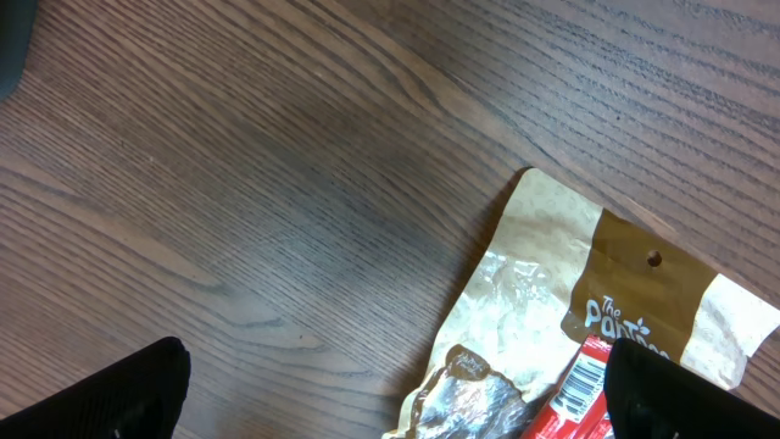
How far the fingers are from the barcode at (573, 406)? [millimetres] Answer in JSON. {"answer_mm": 136}
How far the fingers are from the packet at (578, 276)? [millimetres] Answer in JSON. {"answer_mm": 128}
